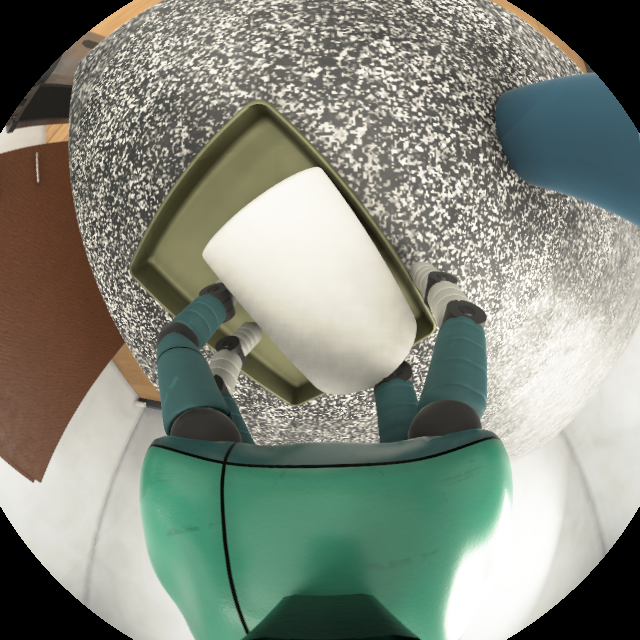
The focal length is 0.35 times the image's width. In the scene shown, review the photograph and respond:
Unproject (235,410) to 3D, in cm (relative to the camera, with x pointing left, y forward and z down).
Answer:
(3.8, 9.0, 4.1)

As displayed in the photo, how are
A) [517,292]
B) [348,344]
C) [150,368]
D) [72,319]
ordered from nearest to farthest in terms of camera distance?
[348,344], [517,292], [150,368], [72,319]

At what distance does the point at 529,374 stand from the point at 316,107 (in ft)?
1.322

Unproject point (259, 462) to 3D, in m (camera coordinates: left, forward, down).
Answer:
(0.010, 0.031, 0.024)

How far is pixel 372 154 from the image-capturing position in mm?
103

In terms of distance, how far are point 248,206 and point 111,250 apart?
174 millimetres

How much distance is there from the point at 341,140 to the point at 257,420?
0.291 m

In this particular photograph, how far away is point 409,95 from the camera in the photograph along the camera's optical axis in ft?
0.253

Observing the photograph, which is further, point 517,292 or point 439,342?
point 517,292

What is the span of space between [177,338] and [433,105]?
18.4 cm

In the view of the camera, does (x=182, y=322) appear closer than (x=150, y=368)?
Yes

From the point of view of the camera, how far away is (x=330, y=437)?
0.278 m

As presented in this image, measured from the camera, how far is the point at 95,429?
3.213 feet

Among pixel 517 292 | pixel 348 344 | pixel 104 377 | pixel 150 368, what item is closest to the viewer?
pixel 348 344

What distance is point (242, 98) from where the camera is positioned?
79 millimetres

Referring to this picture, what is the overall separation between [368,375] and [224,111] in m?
0.170

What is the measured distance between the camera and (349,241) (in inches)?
3.02

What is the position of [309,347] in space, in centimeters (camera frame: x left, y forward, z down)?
(0.4, 8.9, 1.1)

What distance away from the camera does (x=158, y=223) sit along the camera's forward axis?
0.104 metres

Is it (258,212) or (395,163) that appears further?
(395,163)

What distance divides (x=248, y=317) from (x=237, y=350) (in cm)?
4.5

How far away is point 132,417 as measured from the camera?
4.785ft

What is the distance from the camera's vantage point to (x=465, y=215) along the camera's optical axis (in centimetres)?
12.0
